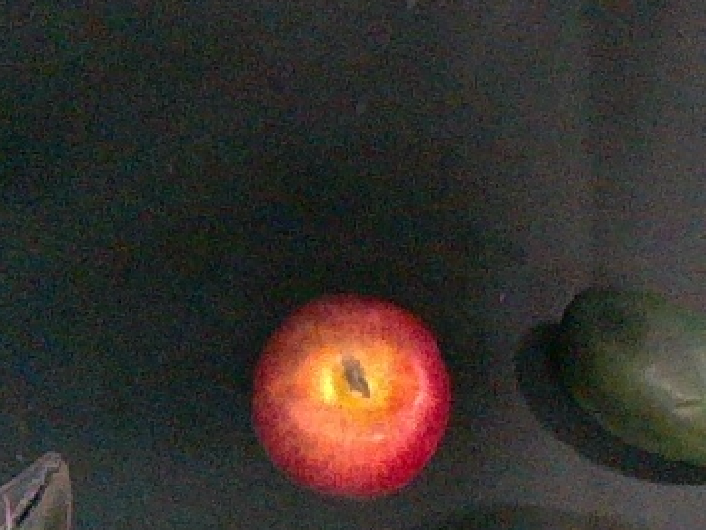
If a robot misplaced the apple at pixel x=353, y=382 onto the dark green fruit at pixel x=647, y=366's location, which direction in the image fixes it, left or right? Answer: left
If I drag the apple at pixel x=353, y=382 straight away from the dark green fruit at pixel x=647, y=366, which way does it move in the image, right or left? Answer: left
